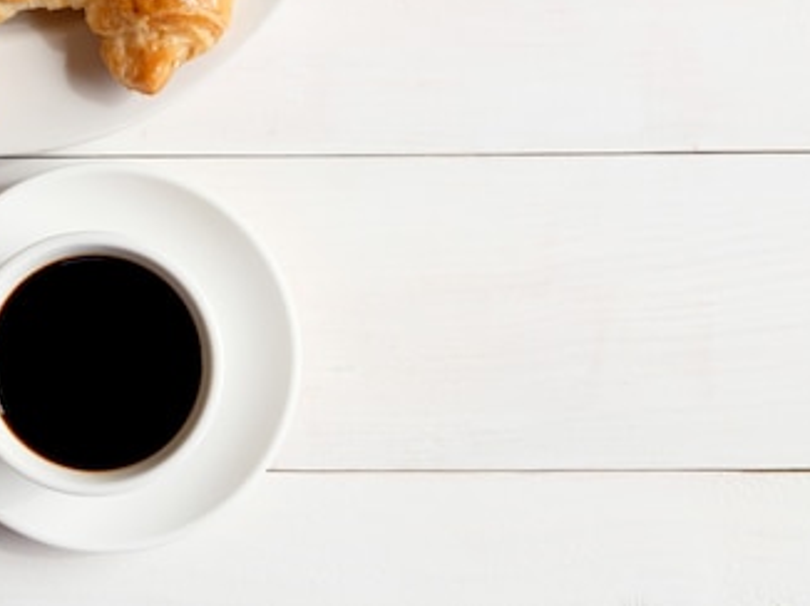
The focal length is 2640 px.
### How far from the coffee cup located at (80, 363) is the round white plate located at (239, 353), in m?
0.060 m

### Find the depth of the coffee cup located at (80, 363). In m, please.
0.915 m

